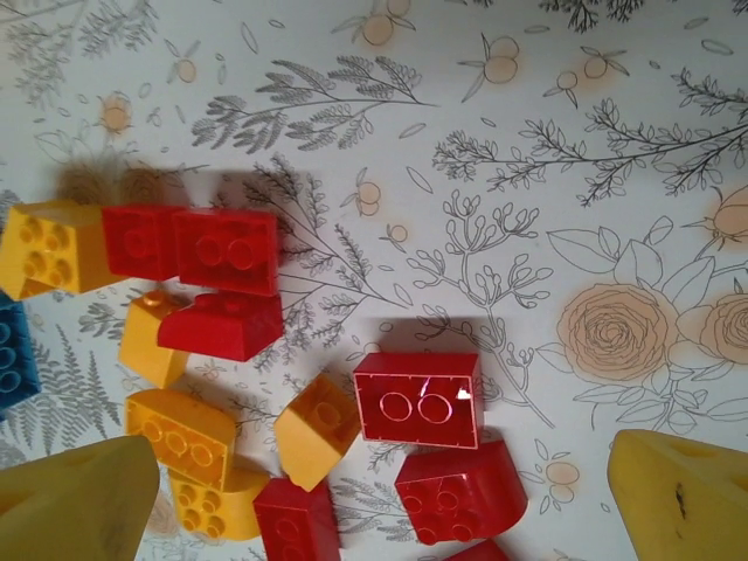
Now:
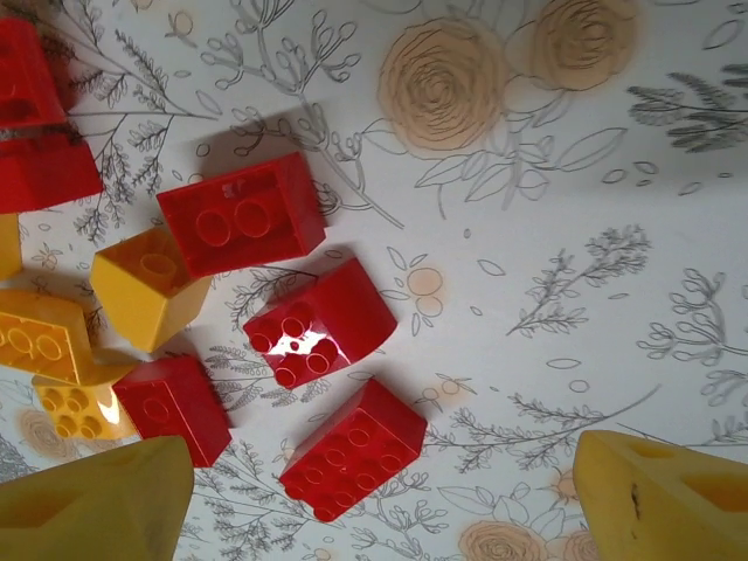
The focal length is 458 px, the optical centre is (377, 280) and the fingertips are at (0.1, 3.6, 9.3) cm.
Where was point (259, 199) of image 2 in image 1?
[446, 397]
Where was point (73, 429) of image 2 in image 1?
[197, 523]
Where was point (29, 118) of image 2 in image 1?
[258, 288]
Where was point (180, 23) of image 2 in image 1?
[396, 233]
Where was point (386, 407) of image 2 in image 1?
out of view
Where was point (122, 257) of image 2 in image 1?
[304, 409]
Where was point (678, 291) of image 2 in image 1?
out of view
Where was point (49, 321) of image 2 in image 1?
[212, 437]
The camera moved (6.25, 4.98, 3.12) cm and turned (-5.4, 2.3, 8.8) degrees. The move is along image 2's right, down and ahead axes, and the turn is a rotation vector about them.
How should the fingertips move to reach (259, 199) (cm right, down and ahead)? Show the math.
In image 1: (446, 397)
Lens distortion: small
Corrected for the turn = (446, 397) rotated by (5.4, -2.3, -8.8) degrees = (440, 341)
Parallax in x = 440 - 259 = 181 px
Pixels from centre = 440 - 377 = 63 px
Depth = (focal length * move right - pixels from centre * move ahead) / parallax = (458 * 6.25 - 63 * 3.12) / 181 = (2862.5 - 196.56) / 181 = 2665.94 / 181 = 14.7 cm
Right of the camera = (x - centre x) * depth / focal length = (259 - 377) * 14.7 / 458 = -3.8 cm
Down from the camera = (y - centre y) * depth / focal length = (199 - 280) * 14.7 / 458 = -2.6 cm
From the fingertips = (right, down, depth) - fingertips = (-3.8, -2.6, 14.7) - (0.1, 3.6, 9.3) = (-3.9, -6.2, 5.4) cm
Between the fingers? no
